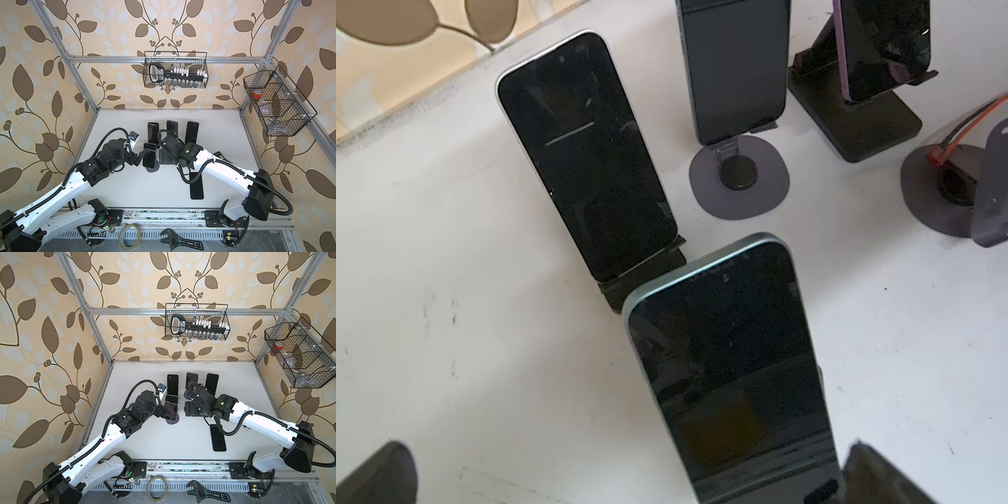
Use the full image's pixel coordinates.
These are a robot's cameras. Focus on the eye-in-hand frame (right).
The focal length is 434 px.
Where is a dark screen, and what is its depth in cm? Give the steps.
Pixel: (735, 394)
Edge pixels: (667, 426), (816, 363)
Apparent span = √((816 − 667)² + (426 − 363)²) = 162 px
Actual span ≈ 7.0 cm
Depth = focal length × actual span ÷ apparent span = 434 × 7.0 ÷ 162 = 18.8 cm
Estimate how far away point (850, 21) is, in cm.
30.8
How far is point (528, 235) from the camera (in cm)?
39.0
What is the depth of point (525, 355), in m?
0.34
